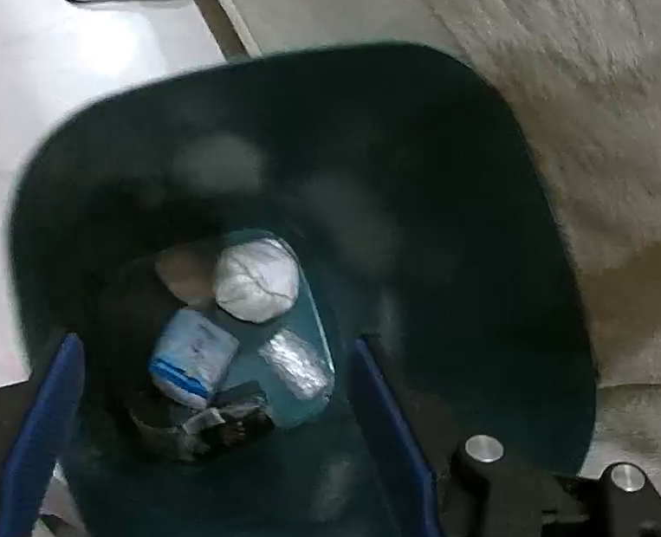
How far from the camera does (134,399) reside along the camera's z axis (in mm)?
390

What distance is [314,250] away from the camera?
1.457 feet

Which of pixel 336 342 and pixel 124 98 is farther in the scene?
pixel 336 342

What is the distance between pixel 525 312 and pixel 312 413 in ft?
0.788

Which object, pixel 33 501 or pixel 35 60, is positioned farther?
pixel 35 60

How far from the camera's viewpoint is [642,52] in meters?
0.158

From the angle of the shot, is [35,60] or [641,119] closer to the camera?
[641,119]

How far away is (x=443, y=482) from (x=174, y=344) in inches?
13.71

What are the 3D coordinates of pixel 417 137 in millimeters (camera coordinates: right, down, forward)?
(46, -65, 265)

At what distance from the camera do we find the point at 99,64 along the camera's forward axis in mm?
437

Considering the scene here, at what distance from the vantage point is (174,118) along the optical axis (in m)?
0.194

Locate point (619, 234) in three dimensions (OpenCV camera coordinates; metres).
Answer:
(0.122, -0.010, 0.199)

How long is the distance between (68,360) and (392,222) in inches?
10.15

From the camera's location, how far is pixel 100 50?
44.0 centimetres

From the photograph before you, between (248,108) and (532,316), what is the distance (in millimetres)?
173

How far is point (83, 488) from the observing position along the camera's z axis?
152 mm

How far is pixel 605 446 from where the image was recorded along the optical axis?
0.725 ft

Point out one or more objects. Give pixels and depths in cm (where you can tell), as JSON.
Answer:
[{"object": "dark teal trash bin", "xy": [492, 169], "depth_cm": 24.6}, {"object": "blue-and-white packet", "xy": [191, 357], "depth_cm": 39.9}, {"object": "white crumpled wad", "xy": [255, 277], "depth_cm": 42.9}, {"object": "clear wrapper", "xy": [297, 366]}]
